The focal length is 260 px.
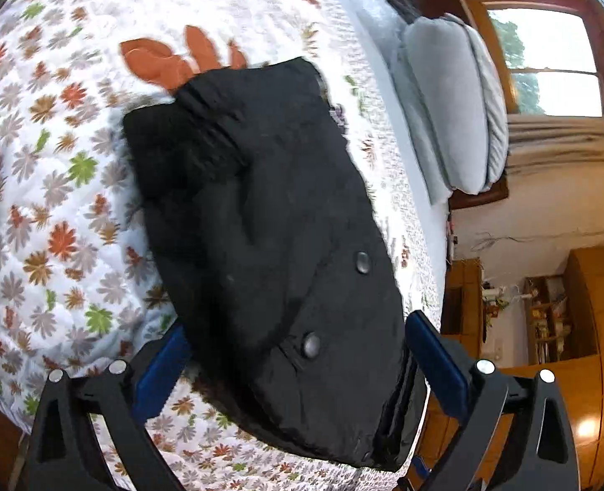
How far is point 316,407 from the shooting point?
15.0 centimetres

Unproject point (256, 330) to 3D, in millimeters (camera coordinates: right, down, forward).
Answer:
(-20, 37, 106)

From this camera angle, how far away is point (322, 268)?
0.155 metres

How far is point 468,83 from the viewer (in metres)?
0.618

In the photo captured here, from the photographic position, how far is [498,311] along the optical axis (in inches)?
92.56

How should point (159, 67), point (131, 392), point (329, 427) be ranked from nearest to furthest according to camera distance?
point (131, 392) → point (159, 67) → point (329, 427)

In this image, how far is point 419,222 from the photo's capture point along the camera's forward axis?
788 millimetres

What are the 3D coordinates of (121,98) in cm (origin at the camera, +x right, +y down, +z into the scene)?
(-8.5, -6.9, 8.3)

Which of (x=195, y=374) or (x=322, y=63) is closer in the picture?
(x=195, y=374)

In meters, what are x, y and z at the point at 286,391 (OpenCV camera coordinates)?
(-0.009, 0.081, 0.126)

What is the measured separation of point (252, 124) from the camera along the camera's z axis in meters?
0.092

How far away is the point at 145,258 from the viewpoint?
99 mm

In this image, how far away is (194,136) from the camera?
0.080 metres

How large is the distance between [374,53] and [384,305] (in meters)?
0.775

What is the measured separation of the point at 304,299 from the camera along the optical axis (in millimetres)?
139

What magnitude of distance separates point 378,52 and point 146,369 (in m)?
0.995

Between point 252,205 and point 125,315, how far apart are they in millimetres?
74

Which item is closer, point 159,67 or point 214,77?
point 214,77

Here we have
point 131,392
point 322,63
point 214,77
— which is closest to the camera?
point 131,392

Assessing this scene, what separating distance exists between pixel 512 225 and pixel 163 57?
2.858 metres

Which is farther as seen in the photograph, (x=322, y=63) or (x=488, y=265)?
(x=488, y=265)

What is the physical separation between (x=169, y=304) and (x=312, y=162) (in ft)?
0.356

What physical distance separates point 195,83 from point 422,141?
974mm
